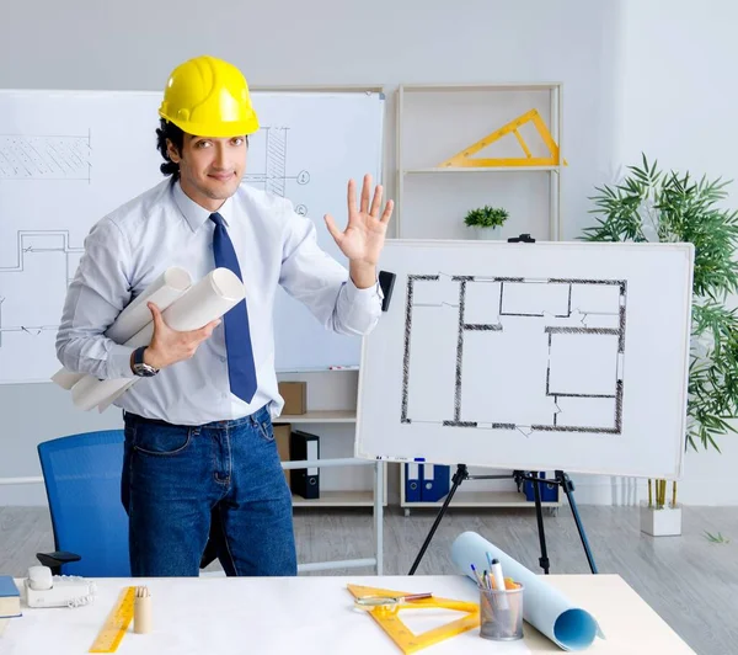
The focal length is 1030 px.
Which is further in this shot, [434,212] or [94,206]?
[434,212]

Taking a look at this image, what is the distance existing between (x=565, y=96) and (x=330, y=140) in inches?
87.9

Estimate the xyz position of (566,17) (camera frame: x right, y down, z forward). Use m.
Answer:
(1.06, -1.67, 5.52)

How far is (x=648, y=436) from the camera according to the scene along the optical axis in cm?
307

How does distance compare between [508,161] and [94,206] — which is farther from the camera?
[508,161]

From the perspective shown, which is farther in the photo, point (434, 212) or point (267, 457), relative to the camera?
point (434, 212)

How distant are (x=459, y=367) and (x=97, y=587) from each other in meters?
1.54

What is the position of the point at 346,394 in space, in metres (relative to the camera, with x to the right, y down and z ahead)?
(-0.13, 0.37, 5.67)

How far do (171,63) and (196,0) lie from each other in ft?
1.19

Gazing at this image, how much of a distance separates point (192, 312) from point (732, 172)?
4.42 m

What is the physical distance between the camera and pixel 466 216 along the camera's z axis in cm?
559

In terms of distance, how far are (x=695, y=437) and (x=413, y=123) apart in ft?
7.54

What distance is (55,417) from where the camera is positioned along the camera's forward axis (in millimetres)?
5621

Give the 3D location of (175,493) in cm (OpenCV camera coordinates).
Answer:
(-41, 35, 217)

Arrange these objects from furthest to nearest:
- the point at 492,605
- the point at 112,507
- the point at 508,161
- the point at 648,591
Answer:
the point at 508,161
the point at 648,591
the point at 112,507
the point at 492,605

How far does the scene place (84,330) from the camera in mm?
2178

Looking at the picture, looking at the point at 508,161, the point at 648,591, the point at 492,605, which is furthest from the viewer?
the point at 508,161

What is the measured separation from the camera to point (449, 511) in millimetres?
5527

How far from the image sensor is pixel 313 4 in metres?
5.55

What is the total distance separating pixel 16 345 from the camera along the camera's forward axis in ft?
11.8

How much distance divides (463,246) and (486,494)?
266cm

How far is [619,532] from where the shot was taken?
509 cm

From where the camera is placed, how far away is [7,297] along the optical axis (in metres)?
3.61
